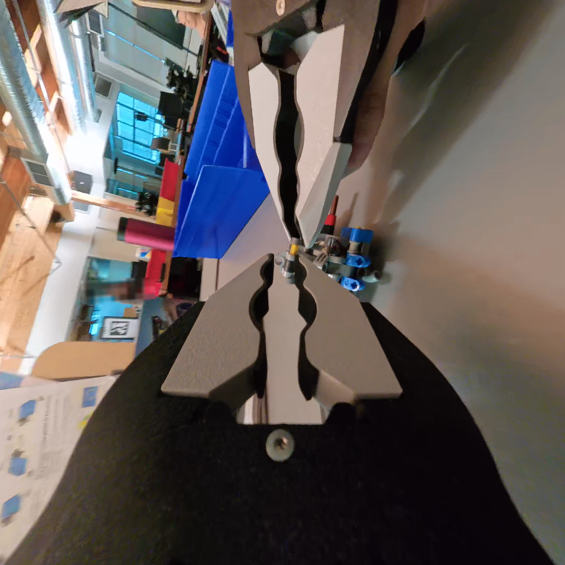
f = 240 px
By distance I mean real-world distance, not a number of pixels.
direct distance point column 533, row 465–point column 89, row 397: 537 millimetres
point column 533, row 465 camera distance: 94 millimetres
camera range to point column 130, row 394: 63 millimetres
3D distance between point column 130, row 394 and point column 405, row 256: 157 millimetres
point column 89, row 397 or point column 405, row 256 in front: Point column 405, row 256
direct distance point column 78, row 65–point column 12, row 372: 7225 millimetres
